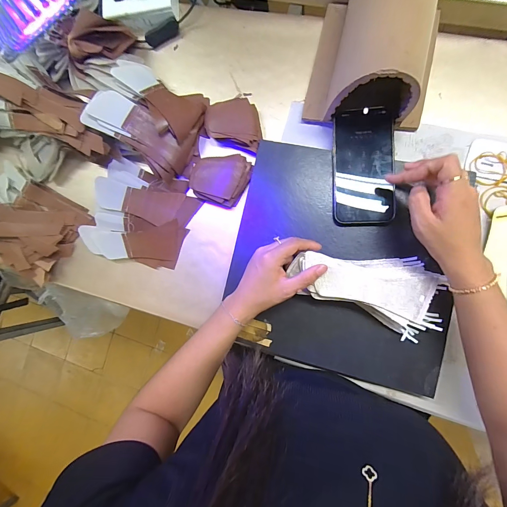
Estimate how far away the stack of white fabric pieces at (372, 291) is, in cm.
36.8
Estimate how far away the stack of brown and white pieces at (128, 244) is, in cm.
47.1
